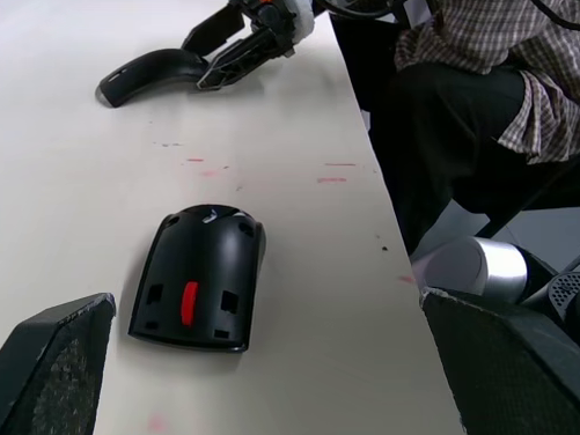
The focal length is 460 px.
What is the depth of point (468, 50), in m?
0.766
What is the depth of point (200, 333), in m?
0.204
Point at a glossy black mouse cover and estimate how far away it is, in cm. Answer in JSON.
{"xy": [198, 280], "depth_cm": 21.7}
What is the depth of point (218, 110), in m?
0.394
